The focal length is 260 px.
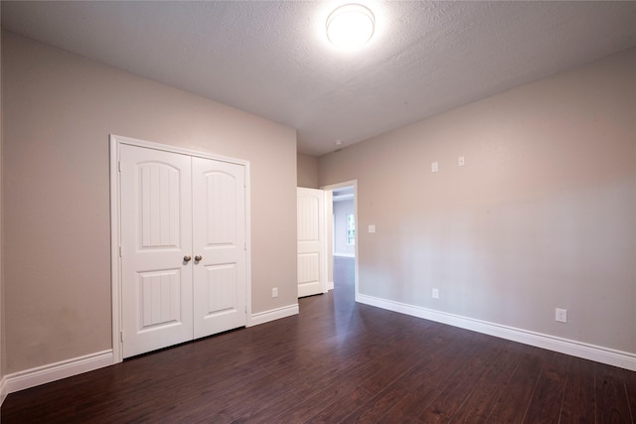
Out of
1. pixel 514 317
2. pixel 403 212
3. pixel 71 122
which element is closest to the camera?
pixel 71 122

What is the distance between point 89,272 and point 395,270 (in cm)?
358

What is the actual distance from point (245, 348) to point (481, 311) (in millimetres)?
2707

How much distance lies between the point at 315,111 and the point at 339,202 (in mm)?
8649

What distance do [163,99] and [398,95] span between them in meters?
2.57

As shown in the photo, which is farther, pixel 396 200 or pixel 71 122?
pixel 396 200

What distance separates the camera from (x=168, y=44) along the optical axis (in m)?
2.13

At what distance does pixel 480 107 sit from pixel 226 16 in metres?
2.87

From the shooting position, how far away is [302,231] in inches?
185

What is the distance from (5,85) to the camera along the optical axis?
6.38ft

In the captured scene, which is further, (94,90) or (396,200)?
(396,200)

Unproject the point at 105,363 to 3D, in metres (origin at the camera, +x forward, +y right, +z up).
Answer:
(2.30, -1.89, -1.35)

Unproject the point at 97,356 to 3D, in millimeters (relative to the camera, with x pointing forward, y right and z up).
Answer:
(2268, -1934, -1275)

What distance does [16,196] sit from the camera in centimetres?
197

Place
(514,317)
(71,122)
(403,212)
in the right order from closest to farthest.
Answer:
(71,122) < (514,317) < (403,212)

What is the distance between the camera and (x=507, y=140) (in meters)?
2.88

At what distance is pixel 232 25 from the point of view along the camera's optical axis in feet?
6.34

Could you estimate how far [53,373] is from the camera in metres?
2.07

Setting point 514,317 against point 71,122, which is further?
point 514,317

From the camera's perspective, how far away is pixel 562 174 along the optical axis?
254 cm

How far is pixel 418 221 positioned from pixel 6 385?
4247 mm

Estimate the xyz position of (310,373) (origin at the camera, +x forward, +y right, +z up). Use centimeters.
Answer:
(219, -6, -137)

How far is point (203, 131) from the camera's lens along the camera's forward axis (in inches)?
117
